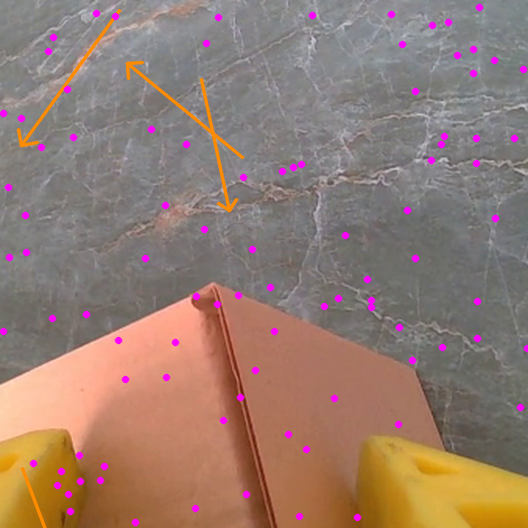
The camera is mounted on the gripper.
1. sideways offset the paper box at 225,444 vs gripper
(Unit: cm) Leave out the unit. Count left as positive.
-0.1
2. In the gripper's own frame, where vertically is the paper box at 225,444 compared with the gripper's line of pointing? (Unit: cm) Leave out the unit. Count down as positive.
-1.0
